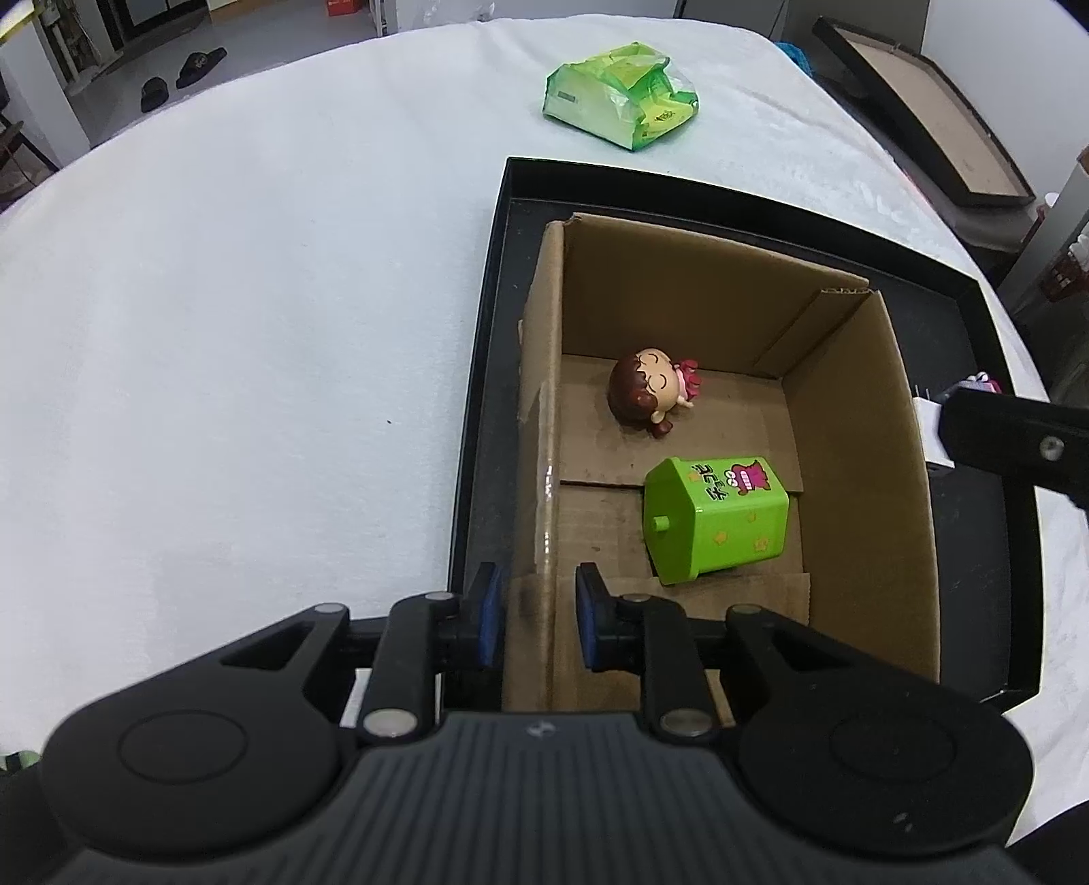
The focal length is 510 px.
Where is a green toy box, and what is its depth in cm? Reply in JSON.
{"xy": [715, 521], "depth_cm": 19.1}
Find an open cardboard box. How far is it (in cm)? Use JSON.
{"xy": [858, 436], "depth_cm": 20.2}
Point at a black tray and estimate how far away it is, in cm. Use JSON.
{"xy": [484, 409], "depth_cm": 25.5}
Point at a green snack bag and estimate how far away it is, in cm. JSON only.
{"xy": [620, 96], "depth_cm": 32.3}
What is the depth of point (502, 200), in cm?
27.3
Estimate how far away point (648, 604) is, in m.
0.102
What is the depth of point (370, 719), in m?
0.060
